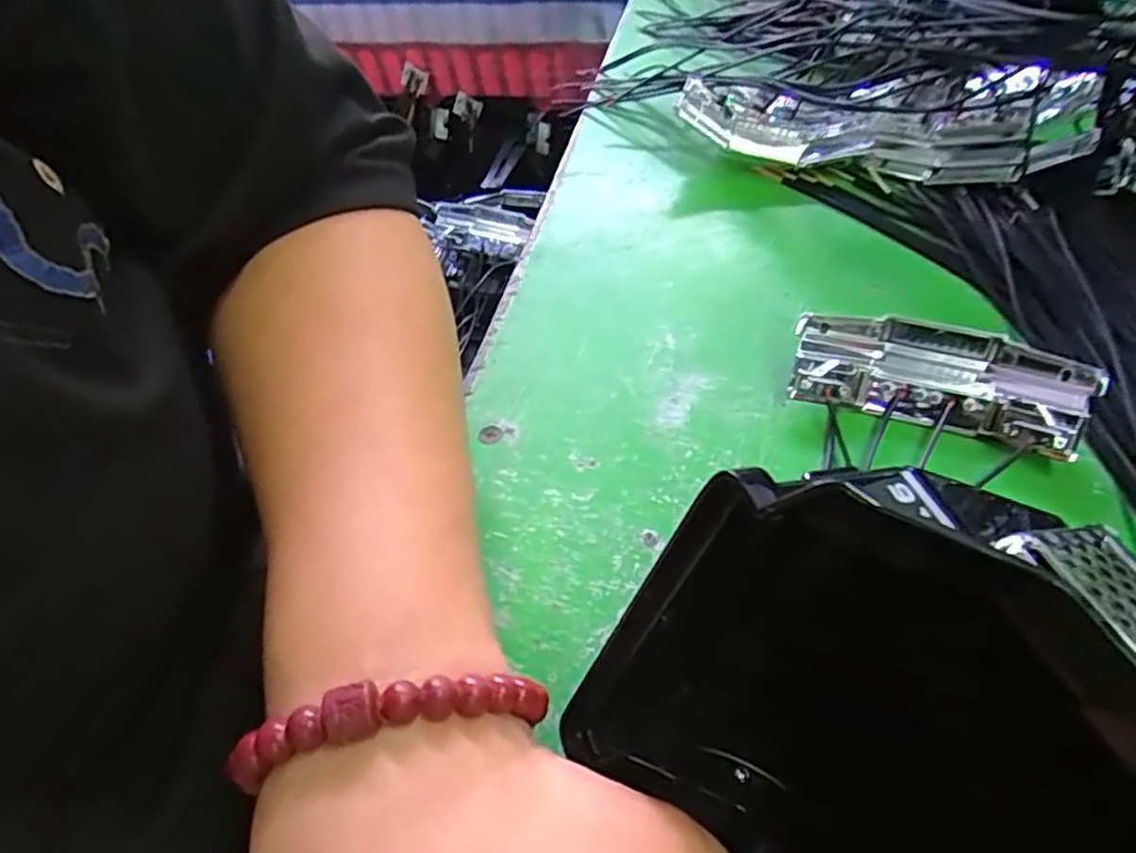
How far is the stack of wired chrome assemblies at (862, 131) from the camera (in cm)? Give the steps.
Opposite edges: (679, 118), (1097, 108)
Physical span ≈ 20.2 cm
Span in pixels = sqrt((1097 - 679)^2 + (118 - 108)^2) = 418 px
Focal length ≈ 730 px
Depth = focal length * physical span / span in pixels = 730 * 20.2 / 418 = 35.3 cm
